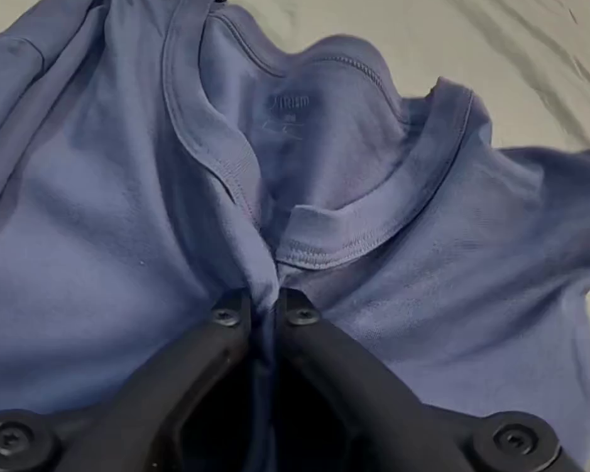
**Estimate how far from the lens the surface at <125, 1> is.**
12.9 cm

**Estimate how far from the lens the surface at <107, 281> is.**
11.1 cm

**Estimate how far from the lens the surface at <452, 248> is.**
12.1 cm

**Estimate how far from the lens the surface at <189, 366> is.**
7.5 cm

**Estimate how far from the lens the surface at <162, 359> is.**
7.6 cm

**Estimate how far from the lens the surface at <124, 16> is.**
12.5 cm

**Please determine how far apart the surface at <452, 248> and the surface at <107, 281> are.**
11.9 cm

